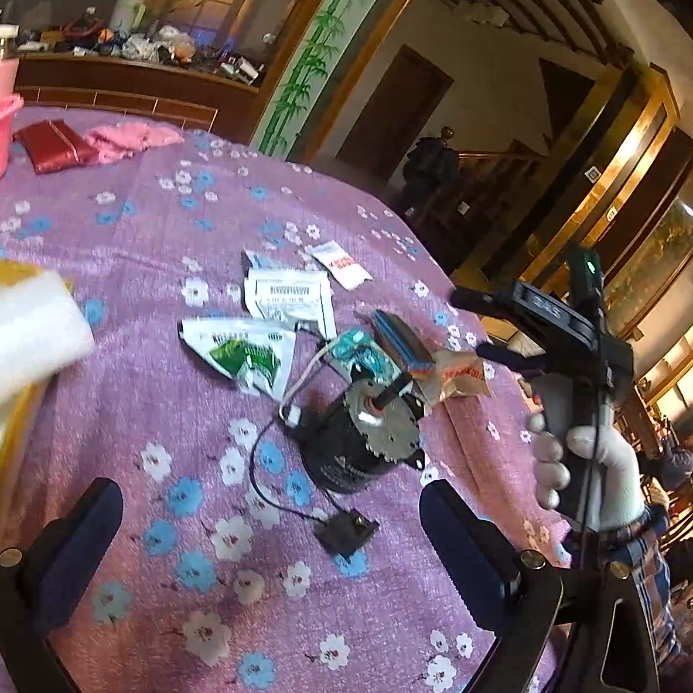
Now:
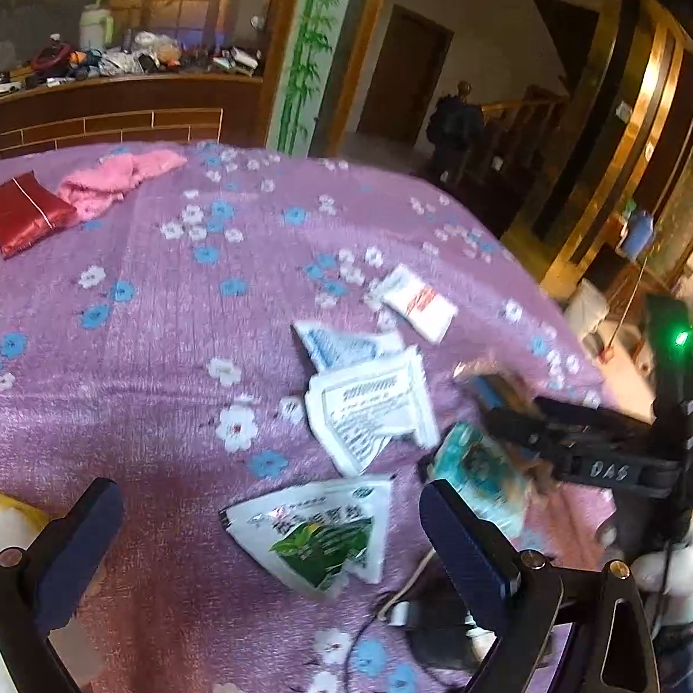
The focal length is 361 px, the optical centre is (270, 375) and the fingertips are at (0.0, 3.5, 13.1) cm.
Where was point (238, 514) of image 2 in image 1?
[189, 327]
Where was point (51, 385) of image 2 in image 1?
[72, 244]
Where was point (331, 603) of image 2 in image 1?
[244, 402]
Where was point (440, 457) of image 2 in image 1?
[336, 342]
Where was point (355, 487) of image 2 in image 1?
[270, 330]
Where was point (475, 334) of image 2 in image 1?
[384, 293]
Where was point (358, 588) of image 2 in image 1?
[266, 398]
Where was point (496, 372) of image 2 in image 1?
[394, 314]
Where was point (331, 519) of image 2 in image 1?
[250, 342]
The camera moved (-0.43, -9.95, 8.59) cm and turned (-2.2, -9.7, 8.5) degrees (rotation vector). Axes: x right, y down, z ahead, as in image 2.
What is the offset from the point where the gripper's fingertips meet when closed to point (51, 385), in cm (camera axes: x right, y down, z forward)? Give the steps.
Same point in image 1: (72, 244)
Lens distortion: too large to triangulate
Depth ≈ 18.6 cm
Right of the camera ≈ -13.1 cm
Down from the camera ≈ 0.6 cm
Offset = (right, down, depth) - fingertips = (-13.1, 0.6, 18.6) - (0.0, 3.5, 13.1) = (-13.1, -2.9, 5.5) cm
Between the fingers? no
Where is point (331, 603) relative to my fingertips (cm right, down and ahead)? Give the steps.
Same point in image 1: (244, 402)
Lens distortion: too large to triangulate
Depth ≈ 14.6 cm
Right of the camera ≈ 2.9 cm
Down from the camera ≈ 10.9 cm
Offset = (right, down, depth) - fingertips = (2.9, 10.9, 14.6) - (0.0, 3.5, 13.1) = (2.9, 7.4, 1.5) cm
Between the fingers? no
